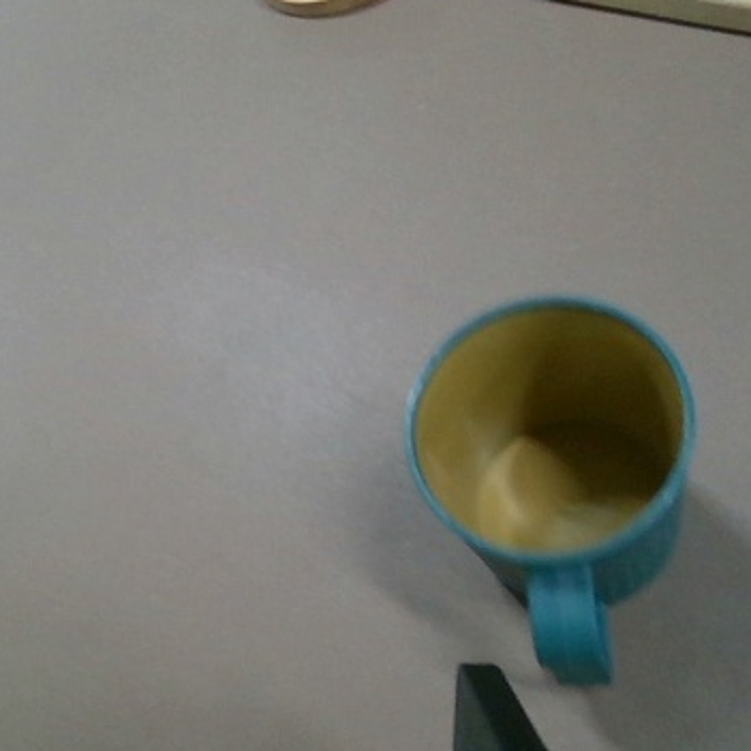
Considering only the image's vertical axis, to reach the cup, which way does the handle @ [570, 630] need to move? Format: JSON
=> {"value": "up"}
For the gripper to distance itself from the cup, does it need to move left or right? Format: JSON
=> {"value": "left"}
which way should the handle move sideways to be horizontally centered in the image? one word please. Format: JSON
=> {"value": "left"}
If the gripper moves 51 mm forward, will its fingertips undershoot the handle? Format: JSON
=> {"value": true}
